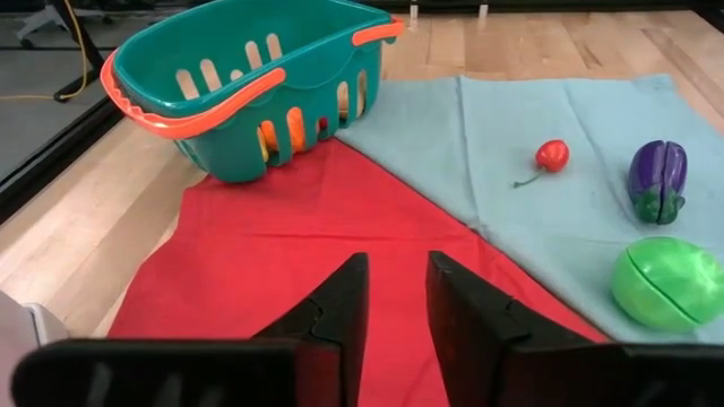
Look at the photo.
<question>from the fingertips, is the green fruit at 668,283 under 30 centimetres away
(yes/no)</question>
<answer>Yes</answer>
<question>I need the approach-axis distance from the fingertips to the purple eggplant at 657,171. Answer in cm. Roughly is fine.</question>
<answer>15 centimetres</answer>
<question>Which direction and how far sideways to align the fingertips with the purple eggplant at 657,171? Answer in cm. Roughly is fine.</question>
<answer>Right by 19 centimetres</answer>
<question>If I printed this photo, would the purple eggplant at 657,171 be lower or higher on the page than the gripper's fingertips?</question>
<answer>Higher</answer>
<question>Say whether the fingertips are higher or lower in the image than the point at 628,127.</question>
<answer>Lower</answer>
